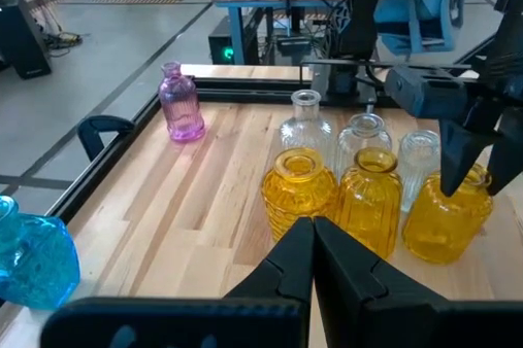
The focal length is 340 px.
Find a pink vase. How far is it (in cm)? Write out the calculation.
Position in the image: (177, 93)
Opposite edges: (170, 63), (189, 140)
Apparent size = √((189 - 170)² + (140 - 63)²) = 79 px
Real size ≈ 13.0 cm
Distance from the camera = focal length · real size / apparent size = 340 · 13.0 / 79 = 55.9 cm
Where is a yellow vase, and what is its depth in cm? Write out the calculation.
Position in the image: (299, 185)
Opposite edges: (265, 203), (329, 172)
Apparent size = √((329 - 265)² + (203 - 172)²) = 71 px
Real size ≈ 6.5 cm
Distance from the camera = focal length · real size / apparent size = 340 · 6.5 / 71 = 31.1 cm
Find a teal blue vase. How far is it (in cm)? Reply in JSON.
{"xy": [18, 263], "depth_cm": 29.8}
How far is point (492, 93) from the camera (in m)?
0.229
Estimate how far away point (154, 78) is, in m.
2.881
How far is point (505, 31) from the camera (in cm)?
21.4
